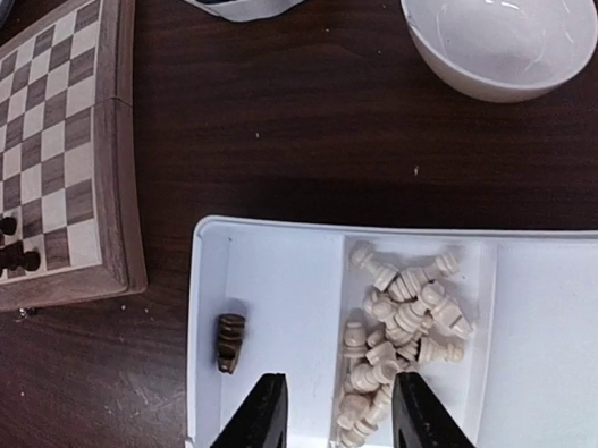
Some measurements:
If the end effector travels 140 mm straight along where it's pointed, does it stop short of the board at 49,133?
yes
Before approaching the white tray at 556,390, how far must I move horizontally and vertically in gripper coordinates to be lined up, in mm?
It's 139 mm to the right and 107 mm down in the gripper's frame.
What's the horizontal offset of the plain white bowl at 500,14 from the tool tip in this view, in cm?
Something like 11.1 cm to the right.
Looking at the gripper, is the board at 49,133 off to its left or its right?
Easy: left.
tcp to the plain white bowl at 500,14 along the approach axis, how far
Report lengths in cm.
19.2 cm more.
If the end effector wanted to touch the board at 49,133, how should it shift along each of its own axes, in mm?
Using the gripper's own axes, the move from the fingertips to the board at 49,133 is 239 mm to the left, 24 mm up and 191 mm forward.
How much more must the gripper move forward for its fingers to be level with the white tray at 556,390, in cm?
About 6.1 cm, forward only.
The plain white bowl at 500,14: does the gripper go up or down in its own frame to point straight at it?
Move up.
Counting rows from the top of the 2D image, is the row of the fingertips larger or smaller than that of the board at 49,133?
The row number is larger for the fingertips.
